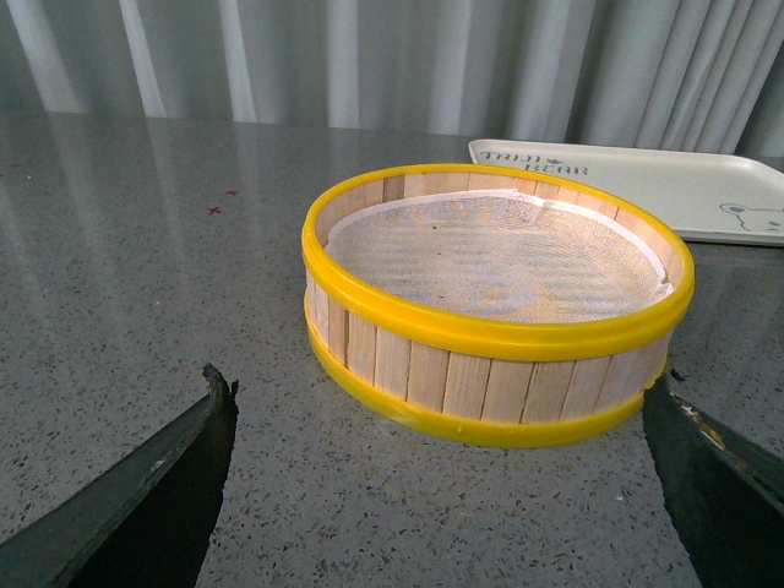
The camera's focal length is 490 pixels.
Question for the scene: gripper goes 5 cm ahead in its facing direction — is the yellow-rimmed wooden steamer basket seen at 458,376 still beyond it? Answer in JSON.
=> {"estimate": true}
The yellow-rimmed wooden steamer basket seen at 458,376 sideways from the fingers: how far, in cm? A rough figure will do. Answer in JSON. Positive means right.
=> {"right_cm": 2}
